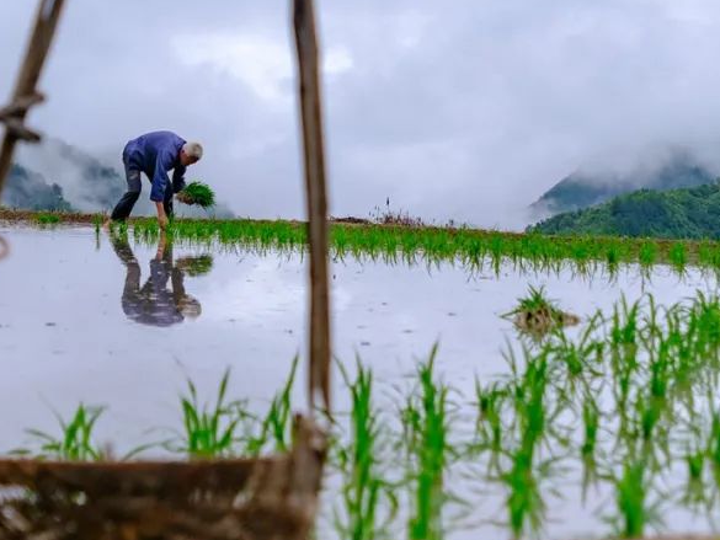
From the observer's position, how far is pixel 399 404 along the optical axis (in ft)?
10.8

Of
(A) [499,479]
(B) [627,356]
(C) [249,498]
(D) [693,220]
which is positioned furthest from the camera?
(D) [693,220]

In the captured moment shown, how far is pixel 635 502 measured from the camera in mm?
2074

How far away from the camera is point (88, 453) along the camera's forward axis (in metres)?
2.59

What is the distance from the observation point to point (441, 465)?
2456 mm

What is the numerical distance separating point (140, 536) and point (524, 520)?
0.96m

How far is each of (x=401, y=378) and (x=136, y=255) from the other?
220 inches

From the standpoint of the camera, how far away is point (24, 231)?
12.5 metres

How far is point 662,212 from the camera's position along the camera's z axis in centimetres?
3340

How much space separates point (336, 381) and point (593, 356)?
1.14 metres

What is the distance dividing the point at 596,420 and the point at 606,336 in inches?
63.6

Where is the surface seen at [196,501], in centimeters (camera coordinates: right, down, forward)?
(-29, 40, 176)

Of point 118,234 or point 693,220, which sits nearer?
point 118,234

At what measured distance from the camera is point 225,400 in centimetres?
328

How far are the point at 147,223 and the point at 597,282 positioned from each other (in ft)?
26.1

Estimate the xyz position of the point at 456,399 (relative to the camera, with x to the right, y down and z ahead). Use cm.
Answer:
(32, 43, 334)

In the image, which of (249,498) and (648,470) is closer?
(249,498)

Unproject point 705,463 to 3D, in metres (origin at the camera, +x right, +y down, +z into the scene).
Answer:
(0.94, 0.52, 2.68)

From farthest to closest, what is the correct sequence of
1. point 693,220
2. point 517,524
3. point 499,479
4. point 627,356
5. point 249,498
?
point 693,220
point 627,356
point 499,479
point 517,524
point 249,498

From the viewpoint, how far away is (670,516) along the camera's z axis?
234cm

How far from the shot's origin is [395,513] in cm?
234

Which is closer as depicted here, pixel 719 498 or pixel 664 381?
pixel 719 498

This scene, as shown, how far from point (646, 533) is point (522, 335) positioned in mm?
2288
